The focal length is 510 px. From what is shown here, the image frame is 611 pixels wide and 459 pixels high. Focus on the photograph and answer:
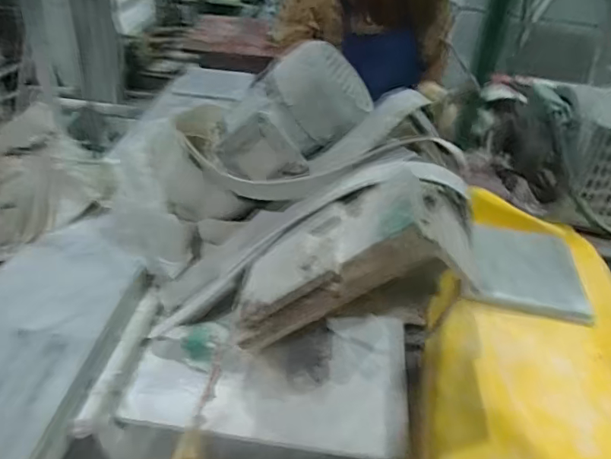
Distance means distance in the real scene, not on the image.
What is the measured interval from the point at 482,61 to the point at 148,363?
3.374 feet

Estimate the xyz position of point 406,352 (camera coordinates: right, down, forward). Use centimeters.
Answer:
(16.9, 20.4, 84.2)

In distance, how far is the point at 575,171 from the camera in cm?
92.4

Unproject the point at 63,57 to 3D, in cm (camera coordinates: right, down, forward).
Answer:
(-73.0, -51.9, 152.8)

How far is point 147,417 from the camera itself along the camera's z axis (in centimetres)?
69.0

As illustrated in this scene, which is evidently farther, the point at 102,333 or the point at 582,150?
the point at 582,150

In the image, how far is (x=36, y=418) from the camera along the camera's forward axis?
60.9 centimetres

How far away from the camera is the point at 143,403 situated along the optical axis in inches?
27.78

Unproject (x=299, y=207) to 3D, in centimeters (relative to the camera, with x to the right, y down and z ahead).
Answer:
(-0.9, -3.2, 71.7)

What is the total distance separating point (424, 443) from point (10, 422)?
502mm

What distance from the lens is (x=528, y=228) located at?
3.071 ft

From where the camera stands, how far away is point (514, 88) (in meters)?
1.301

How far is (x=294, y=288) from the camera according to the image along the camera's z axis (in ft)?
1.908

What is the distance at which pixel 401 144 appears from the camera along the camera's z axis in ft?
2.304

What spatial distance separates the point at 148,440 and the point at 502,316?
21.89 inches

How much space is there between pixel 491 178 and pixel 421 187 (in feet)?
2.228

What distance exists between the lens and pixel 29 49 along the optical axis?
1466 mm

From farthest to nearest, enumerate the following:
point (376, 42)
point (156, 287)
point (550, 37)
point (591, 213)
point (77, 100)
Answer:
point (550, 37) > point (77, 100) > point (376, 42) > point (591, 213) > point (156, 287)

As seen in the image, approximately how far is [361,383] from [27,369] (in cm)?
45.5

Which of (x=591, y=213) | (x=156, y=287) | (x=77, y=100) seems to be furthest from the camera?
(x=77, y=100)

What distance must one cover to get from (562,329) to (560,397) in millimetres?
137

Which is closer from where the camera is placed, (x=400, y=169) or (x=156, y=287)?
(x=400, y=169)

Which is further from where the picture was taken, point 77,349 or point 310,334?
point 310,334
